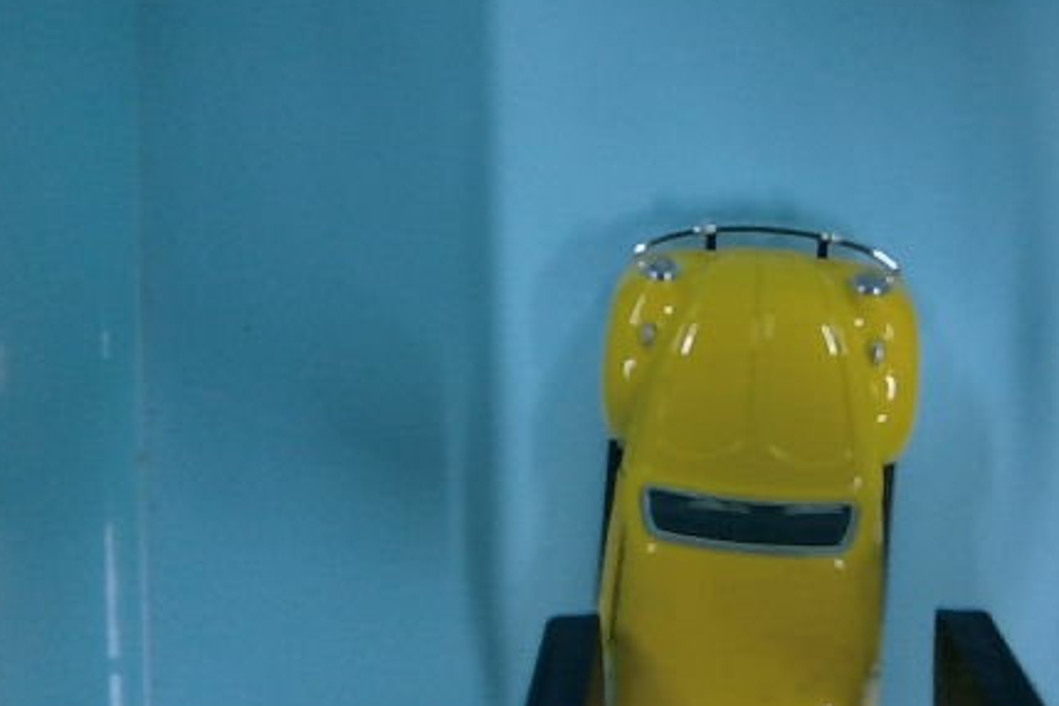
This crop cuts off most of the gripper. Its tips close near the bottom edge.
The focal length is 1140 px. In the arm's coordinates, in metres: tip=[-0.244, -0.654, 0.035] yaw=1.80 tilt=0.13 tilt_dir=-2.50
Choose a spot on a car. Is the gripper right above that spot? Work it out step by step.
Car: pixel (751, 512)
Going straight down, the gripper lands at: (768, 685)
Offset right in the image ~ -0.002 m
Offset up in the image ~ 0.026 m
Image right, in the arm's axes = (cos(yaw), sin(yaw)) = (cos(1.80), sin(1.80)) = (-0.227, 0.974)
Image up, in the arm's axes = (-sin(yaw), cos(yaw)) = (-0.974, -0.227)
Move = offset right * image right + offset up * image up = -0.002 * (-0.227, 0.974) + 0.026 * (-0.974, -0.227) = (-0.025, -0.008) m
Target = tip + move = (-0.244, -0.654) + (-0.025, -0.008) = (-0.269, -0.662) m
Distance to move = sqrt((-0.025)**2 + (-0.008)**2) = 0.026 m
Lined up (within 0.02 m)? 0.026 >= 0.02, so no
